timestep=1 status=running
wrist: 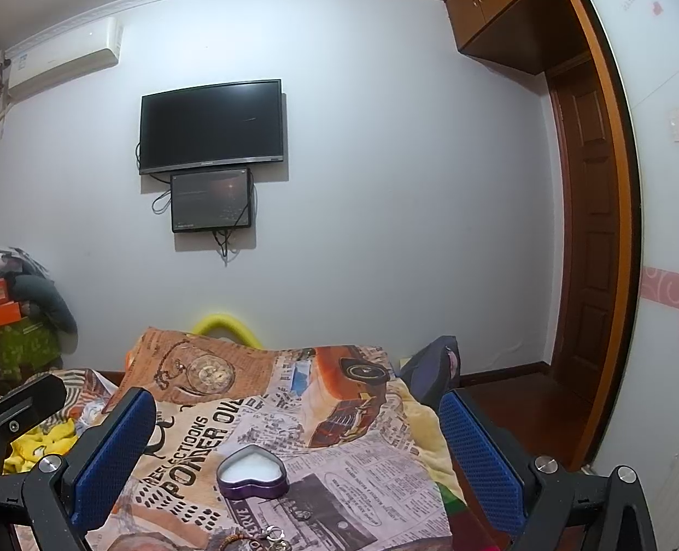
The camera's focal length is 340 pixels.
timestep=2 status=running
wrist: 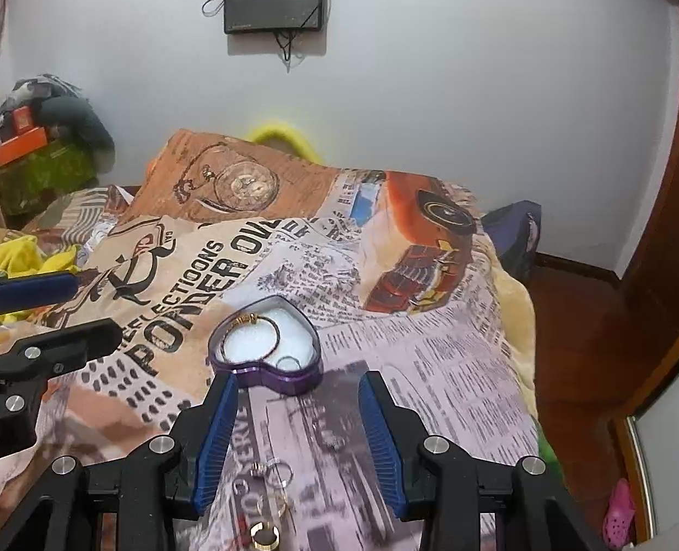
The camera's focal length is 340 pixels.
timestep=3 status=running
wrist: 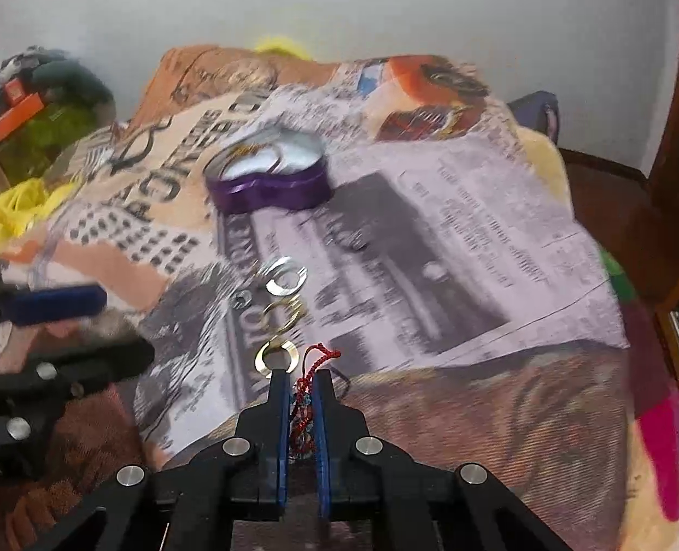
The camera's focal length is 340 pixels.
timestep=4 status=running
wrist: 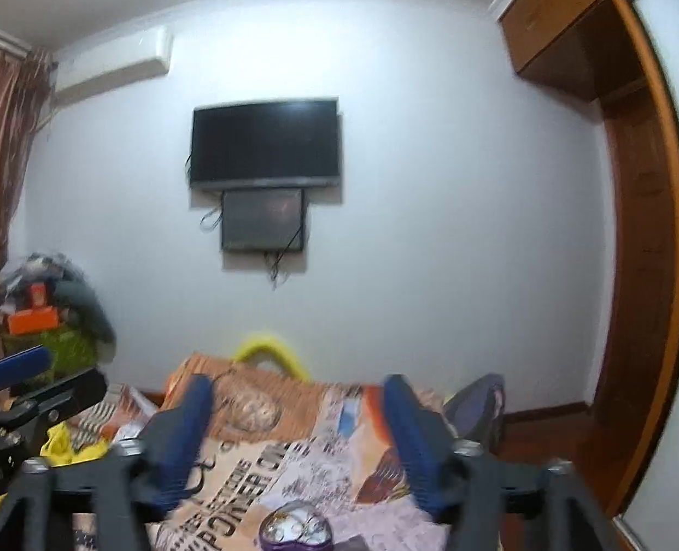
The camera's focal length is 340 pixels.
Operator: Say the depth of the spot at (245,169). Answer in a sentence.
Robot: From the lens, the spot at (245,169) is about 1.48 m away.
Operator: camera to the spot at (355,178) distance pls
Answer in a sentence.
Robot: The distance from the camera to the spot at (355,178) is 1.57 m.
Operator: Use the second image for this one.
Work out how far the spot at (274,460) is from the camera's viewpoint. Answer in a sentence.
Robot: The distance between the lens and the spot at (274,460) is 0.22 m.
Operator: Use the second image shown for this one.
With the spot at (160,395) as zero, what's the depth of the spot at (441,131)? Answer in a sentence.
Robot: The distance from the camera to the spot at (441,131) minus the distance to the spot at (160,395) comes out to 1.06 m.
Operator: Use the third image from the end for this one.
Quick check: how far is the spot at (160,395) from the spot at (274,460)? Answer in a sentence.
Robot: The real-world distance between the spot at (160,395) and the spot at (274,460) is approximately 0.12 m.
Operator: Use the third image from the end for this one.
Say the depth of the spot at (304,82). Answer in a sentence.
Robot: From the lens, the spot at (304,82) is about 1.23 m away.
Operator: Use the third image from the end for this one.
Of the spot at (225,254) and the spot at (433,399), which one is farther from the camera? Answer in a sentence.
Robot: As for the spot at (433,399) and the spot at (225,254), the farther away is the spot at (225,254).
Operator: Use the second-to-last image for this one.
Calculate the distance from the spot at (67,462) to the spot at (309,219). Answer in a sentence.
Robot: The straight-line distance between the spot at (67,462) and the spot at (309,219) is 0.21 m.
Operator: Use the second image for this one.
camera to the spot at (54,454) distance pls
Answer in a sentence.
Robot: The spot at (54,454) lies at roughly 0.15 m from the camera.
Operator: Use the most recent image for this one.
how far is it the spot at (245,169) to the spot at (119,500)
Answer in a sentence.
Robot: The spot at (245,169) and the spot at (119,500) are 1.57 m apart.
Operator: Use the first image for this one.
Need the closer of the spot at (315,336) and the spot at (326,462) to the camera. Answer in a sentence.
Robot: Looking at the spot at (315,336) and the spot at (326,462), what sits nearer the lens is the spot at (326,462).
